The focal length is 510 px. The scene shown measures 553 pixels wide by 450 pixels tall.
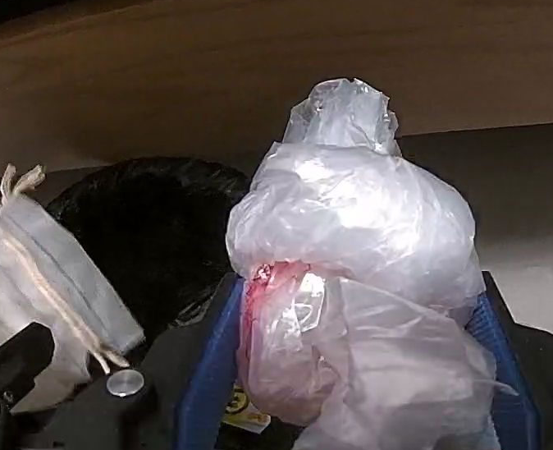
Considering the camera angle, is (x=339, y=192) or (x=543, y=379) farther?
(x=339, y=192)

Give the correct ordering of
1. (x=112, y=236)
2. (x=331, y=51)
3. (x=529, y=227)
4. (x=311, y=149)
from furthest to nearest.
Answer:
(x=529, y=227)
(x=112, y=236)
(x=331, y=51)
(x=311, y=149)

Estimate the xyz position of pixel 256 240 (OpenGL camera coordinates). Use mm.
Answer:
(-4, -3, -113)

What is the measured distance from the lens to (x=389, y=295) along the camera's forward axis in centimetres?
9.5

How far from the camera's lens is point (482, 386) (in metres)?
0.08

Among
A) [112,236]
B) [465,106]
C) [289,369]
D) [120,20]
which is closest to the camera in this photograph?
[289,369]

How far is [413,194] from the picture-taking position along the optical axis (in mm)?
106

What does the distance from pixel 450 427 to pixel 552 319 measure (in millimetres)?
503

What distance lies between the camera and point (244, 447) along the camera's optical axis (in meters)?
0.46

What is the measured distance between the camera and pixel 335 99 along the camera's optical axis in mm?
146

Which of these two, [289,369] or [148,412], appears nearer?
[148,412]

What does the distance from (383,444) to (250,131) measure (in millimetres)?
252

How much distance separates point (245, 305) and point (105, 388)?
0.04 m

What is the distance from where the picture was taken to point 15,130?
30.6cm

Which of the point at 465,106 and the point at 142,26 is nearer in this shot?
the point at 142,26

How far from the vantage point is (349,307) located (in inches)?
3.82

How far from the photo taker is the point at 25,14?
207mm

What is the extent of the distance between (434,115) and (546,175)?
1.063ft

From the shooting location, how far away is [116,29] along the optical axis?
0.21m

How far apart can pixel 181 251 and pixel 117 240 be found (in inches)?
2.70

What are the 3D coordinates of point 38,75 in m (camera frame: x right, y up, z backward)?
(-0.132, 0.075, -0.244)

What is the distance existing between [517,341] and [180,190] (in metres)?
0.31

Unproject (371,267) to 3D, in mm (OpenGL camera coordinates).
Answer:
(19, -9, -100)
